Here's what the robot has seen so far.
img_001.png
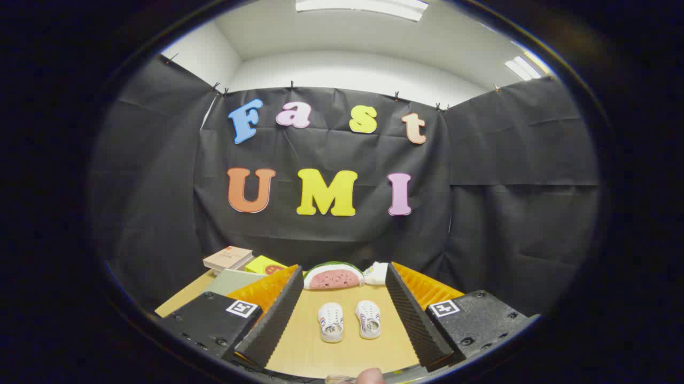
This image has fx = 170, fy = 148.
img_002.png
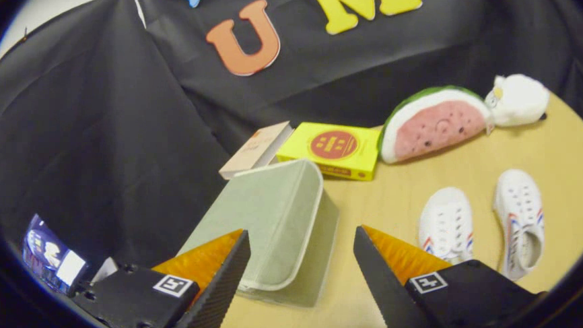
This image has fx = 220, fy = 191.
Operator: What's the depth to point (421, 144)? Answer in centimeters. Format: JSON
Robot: {"result_cm": 41.4}
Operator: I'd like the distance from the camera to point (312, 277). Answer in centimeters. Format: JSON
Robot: {"result_cm": 29.4}
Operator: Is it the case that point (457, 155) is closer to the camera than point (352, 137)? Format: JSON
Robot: {"result": true}
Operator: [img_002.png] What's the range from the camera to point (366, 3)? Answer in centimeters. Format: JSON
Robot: {"result_cm": 44.8}
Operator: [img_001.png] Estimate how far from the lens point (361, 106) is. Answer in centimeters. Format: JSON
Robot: {"result_cm": 103.1}
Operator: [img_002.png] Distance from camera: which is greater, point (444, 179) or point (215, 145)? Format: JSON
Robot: {"result": "point (215, 145)"}
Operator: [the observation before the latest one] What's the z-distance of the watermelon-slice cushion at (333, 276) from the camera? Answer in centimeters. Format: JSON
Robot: {"result_cm": 68.6}
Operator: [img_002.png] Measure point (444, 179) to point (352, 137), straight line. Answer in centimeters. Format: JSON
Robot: {"result_cm": 26.0}
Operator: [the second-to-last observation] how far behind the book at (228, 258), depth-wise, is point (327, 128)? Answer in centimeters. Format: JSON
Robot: {"result_cm": 36.9}
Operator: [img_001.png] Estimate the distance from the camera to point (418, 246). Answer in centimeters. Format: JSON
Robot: {"result_cm": 106.0}
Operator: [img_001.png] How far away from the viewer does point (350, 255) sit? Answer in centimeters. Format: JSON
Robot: {"result_cm": 98.9}
